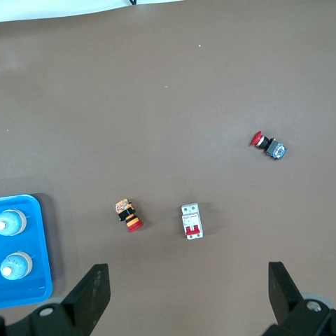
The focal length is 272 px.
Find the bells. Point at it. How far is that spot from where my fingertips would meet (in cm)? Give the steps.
Where the fingertips would meet: pixel (188, 267), depth: about 16.4 cm
Bells: pixel (9, 222), depth: about 62.6 cm
Forward = object depth - fingertip depth = 62.6 - 16.4 = 46.2 cm
Right of the fingertips: about -45.0 cm
Down from the fingertips: about 6.4 cm
Total distance = sqrt(forward^2 + right^2 + down^2) = sqrt(46.2^2 + (-45.0)^2 + 6.4^2) = 64.8 cm
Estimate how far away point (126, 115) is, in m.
0.656
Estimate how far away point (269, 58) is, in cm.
64.8
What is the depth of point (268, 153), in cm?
63.0
